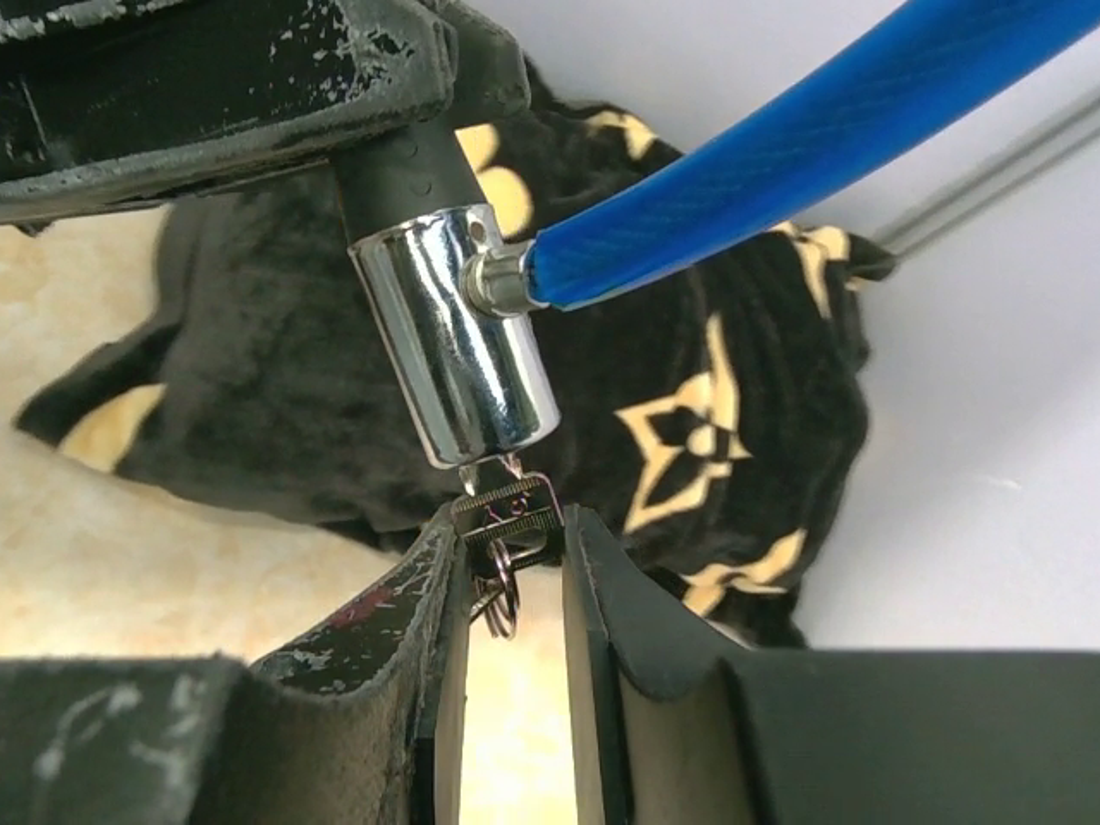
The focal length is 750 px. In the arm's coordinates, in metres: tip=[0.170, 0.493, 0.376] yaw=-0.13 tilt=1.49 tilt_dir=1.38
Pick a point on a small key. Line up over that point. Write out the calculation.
Small key: pixel (507, 509)
Spot straight below the gripper: (113, 767)
Gap right in the picture ~ -0.011 m, after correcting for the viewing angle (in raw pixels, the point is right of the landing spot)
Gap up in the picture ~ -0.006 m, after correcting for the viewing angle (in raw pixels, the point is above the landing spot)
Picture right, in the arm's axes = (cos(yaw), sin(yaw)) = (cos(-0.13), sin(-0.13)) = (0.992, -0.130)
Picture up, in the arm's axes = (-sin(yaw), cos(yaw)) = (0.130, 0.992)
Move = gap right * picture right + gap up * picture up = -0.011 * (0.992, -0.130) + (-0.006) * (0.130, 0.992) = (-0.012, -0.005) m
Target = tip + move = (0.170, 0.493) + (-0.012, -0.005) = (0.158, 0.488) m
Length of the move = sqrt((-0.012)**2 + (-0.005)**2) = 0.013 m
Already lined up (within 0.02 m)? 0.013 < 0.02, so yes
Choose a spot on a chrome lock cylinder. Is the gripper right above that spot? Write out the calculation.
Chrome lock cylinder: pixel (461, 336)
Spot straight below the gripper: (113, 767)
Gap right in the picture ~ -0.034 m, after correcting for the viewing angle (in raw pixels, the point is right of the landing spot)
Gap up in the picture ~ 0.010 m
Picture right, in the arm's axes = (cos(yaw), sin(yaw)) = (cos(-0.13), sin(-0.13)) = (0.992, -0.130)
Picture up, in the arm's axes = (-sin(yaw), cos(yaw)) = (0.130, 0.992)
Move = gap right * picture right + gap up * picture up = -0.034 * (0.992, -0.130) + 0.010 * (0.130, 0.992) = (-0.032, 0.014) m
Target = tip + move = (0.170, 0.493) + (-0.032, 0.014) = (0.138, 0.507) m
Length of the move = sqrt((-0.032)**2 + 0.014**2) = 0.035 m
Lined up (within 0.02 m)? 0.035 >= 0.02, so no
